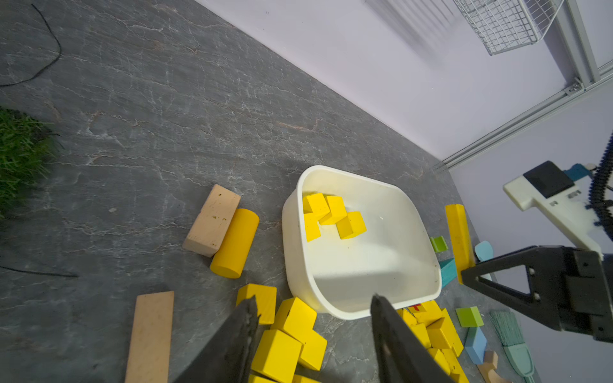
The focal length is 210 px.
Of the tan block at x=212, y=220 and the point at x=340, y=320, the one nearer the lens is the tan block at x=212, y=220.
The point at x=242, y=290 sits 206 mm from the camera.
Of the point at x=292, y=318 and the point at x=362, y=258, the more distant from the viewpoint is the point at x=362, y=258.
